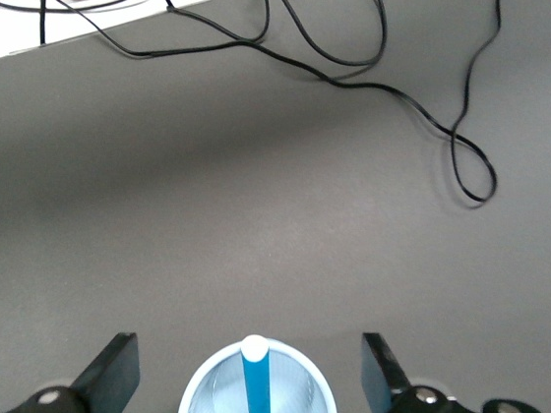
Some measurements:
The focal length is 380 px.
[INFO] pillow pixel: not in this picture
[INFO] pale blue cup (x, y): (192,407)
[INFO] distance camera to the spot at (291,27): 42.4 centimeters
